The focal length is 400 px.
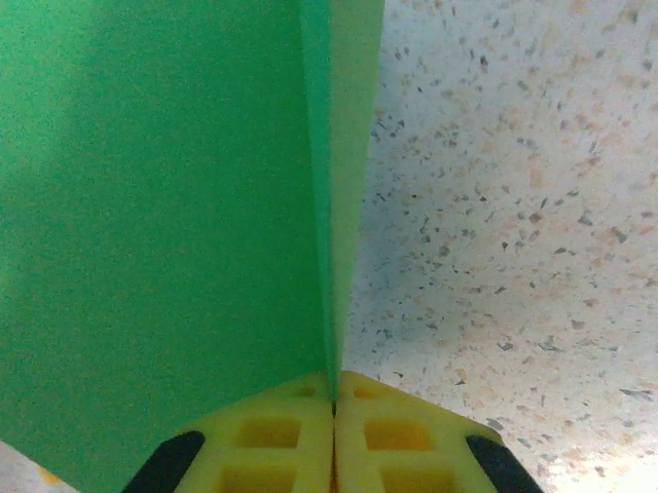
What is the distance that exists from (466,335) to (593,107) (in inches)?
3.00

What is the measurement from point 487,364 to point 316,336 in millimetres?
58

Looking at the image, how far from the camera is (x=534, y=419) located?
0.402 feet

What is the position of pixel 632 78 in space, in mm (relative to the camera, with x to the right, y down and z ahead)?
(80, -44, 104)

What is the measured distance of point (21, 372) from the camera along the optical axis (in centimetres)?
16.9

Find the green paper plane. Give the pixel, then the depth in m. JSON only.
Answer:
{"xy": [154, 236], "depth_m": 0.149}

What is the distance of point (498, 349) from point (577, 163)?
60mm

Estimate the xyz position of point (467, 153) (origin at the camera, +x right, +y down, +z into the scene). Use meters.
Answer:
(0.044, -0.029, 0.126)

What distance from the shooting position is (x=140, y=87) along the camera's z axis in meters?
0.141

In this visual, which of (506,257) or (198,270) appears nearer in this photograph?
(506,257)

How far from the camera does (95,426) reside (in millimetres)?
167

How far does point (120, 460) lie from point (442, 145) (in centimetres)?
17.9

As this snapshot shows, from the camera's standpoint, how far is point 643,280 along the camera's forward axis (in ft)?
0.347

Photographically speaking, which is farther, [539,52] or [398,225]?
[398,225]

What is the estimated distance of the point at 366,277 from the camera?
148mm

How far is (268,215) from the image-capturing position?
14.0 cm

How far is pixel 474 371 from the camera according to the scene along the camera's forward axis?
0.130 meters

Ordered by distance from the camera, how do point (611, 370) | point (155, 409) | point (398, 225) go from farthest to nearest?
point (155, 409) > point (398, 225) > point (611, 370)
